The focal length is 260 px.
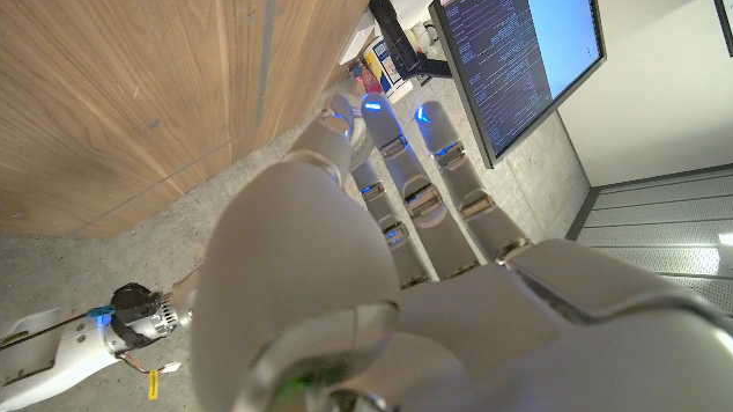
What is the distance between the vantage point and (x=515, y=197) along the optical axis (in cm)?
167.4

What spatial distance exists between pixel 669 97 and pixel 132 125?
2.443 m

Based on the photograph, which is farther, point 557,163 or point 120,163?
point 557,163

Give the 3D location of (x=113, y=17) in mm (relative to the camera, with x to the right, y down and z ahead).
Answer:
(-238, -162, 252)

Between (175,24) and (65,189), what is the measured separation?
334 mm

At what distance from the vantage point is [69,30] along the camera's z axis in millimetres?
237

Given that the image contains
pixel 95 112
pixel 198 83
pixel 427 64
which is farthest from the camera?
pixel 427 64

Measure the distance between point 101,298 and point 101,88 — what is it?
72.2 cm

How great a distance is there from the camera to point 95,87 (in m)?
0.300

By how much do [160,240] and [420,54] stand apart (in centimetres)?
99.4

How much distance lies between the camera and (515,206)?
1.665 m

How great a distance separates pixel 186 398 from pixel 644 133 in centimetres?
273.8

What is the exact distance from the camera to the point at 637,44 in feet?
4.871

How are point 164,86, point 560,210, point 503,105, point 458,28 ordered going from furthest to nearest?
point 560,210, point 503,105, point 458,28, point 164,86

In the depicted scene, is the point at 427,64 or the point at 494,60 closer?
the point at 494,60

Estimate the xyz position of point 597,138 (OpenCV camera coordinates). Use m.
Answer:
(1.687, -0.452, 1.880)

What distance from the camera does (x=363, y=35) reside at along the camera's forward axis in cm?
72.8

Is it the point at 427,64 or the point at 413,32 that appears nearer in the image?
the point at 427,64

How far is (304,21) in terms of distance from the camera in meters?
0.468

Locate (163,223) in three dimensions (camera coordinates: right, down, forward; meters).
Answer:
(-0.643, 0.053, 0.816)

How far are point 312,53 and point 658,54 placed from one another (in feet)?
6.547

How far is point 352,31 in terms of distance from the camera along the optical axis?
0.638 metres

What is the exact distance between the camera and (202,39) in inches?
13.65
